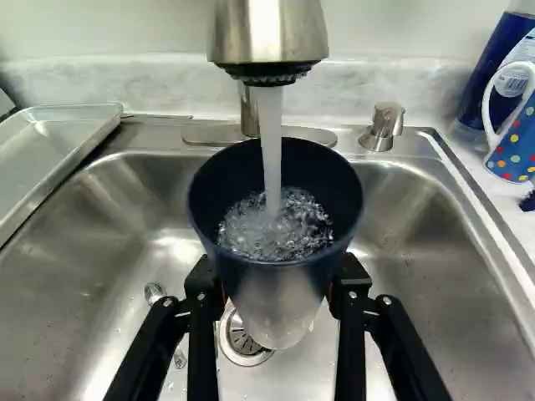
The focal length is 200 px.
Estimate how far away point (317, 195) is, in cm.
13.4
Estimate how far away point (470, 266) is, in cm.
21.0
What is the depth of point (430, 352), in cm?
26.1
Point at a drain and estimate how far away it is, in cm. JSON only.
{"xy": [238, 346], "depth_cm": 33.3}
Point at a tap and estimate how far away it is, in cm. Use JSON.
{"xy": [387, 125], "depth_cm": 28.2}
